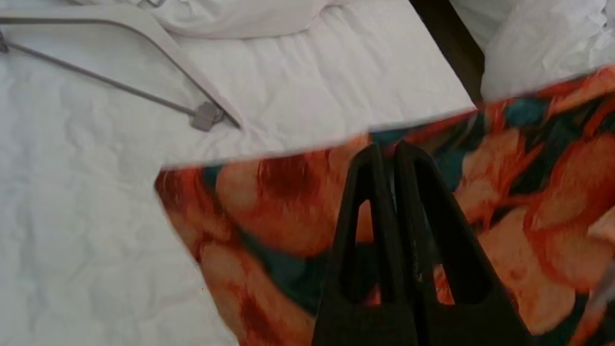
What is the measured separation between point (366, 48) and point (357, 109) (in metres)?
0.188

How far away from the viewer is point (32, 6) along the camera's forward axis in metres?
0.837

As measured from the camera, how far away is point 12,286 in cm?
56.8

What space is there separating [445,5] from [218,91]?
49.84 inches

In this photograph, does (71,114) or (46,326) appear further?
(71,114)

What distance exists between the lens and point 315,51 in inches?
38.30

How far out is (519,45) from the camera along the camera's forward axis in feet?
4.493

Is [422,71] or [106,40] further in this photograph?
[422,71]

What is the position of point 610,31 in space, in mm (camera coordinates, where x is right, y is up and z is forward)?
(819, 384, 1243)

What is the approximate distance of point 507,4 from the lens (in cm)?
149.8

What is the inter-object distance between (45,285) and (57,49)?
0.405 metres

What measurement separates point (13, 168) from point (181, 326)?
309 mm

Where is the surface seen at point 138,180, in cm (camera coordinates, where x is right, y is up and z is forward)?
(-23.4, -1.1, 69.5)

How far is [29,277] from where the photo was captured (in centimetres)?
57.9

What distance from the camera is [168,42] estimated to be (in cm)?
81.8

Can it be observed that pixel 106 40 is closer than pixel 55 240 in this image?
No

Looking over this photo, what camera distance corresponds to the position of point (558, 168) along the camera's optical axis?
0.194m
